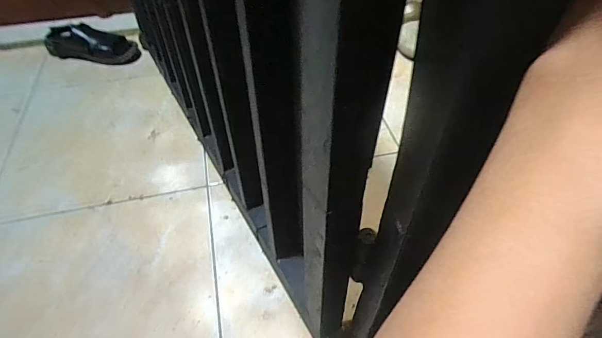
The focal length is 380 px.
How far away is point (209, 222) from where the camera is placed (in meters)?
0.660

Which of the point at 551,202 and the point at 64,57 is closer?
the point at 551,202

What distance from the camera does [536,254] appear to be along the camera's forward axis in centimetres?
12.2

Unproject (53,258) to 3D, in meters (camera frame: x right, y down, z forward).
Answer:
(-0.412, 0.150, 0.624)

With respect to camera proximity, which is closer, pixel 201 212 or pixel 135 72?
pixel 201 212

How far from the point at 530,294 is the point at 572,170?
4.3 cm

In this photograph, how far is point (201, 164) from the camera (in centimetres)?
73.8

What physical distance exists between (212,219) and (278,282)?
167 mm

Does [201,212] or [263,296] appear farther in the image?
[201,212]

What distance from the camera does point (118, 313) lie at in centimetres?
56.4

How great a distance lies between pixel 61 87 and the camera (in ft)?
2.850

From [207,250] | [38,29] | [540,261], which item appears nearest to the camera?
[540,261]

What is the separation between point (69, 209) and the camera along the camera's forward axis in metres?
0.683

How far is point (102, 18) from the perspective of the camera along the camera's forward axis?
99.6 cm

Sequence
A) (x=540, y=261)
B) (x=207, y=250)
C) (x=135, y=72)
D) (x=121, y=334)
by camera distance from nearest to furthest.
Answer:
(x=540, y=261), (x=121, y=334), (x=207, y=250), (x=135, y=72)

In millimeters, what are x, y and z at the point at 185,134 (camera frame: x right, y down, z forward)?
(-244, -73, 789)

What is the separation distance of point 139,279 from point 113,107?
416 mm

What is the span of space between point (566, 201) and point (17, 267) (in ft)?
2.325

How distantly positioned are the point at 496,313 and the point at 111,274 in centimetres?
62.1

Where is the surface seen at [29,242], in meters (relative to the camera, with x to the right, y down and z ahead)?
(-0.445, 0.120, 0.614)

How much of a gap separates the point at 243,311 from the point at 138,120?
48.0 centimetres

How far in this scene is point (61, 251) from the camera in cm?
63.5

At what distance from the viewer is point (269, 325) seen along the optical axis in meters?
0.551
